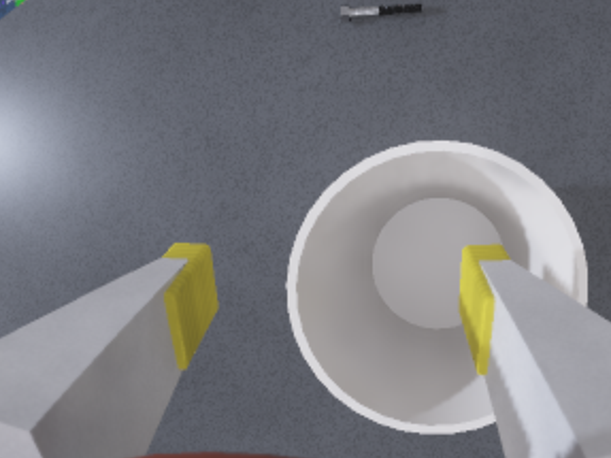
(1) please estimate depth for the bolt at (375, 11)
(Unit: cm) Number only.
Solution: 21.3
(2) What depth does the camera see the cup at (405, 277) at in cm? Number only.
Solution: 21.9
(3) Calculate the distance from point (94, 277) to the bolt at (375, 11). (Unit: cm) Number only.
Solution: 20.1
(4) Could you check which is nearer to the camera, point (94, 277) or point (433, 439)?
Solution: point (433, 439)
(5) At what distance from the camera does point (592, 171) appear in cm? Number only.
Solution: 19.8
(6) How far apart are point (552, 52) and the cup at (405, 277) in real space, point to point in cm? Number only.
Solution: 12.1
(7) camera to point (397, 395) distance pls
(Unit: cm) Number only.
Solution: 16.5
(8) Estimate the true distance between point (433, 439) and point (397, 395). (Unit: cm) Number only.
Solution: 7.9
